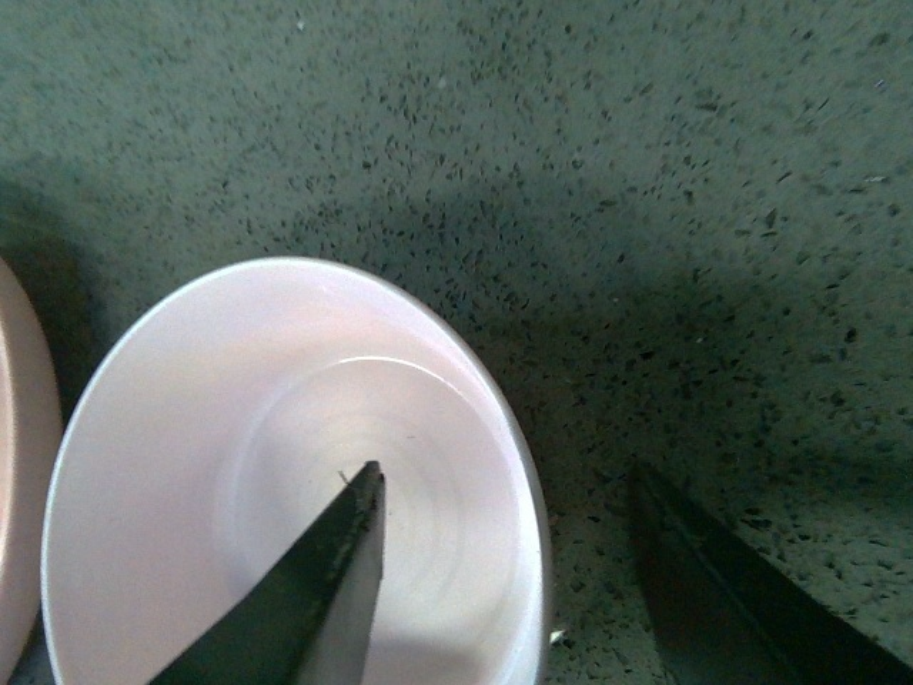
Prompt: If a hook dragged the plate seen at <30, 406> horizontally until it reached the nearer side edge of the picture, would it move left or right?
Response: left

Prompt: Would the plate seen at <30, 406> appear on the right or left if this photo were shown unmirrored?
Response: left

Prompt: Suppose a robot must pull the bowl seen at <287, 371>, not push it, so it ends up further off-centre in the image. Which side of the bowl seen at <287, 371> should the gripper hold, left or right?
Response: left

